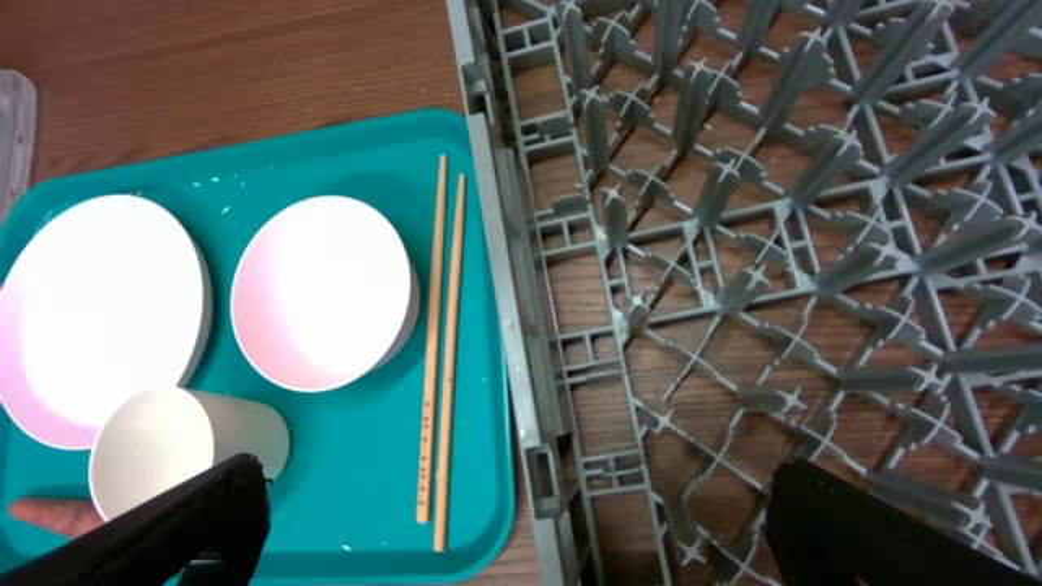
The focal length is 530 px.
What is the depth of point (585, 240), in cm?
33.5
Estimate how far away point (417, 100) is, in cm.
38.9
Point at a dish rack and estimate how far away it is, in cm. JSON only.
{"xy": [826, 184], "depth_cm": 26.9}
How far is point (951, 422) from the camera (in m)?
0.271
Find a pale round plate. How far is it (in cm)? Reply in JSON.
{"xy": [328, 284], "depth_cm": 35.9}
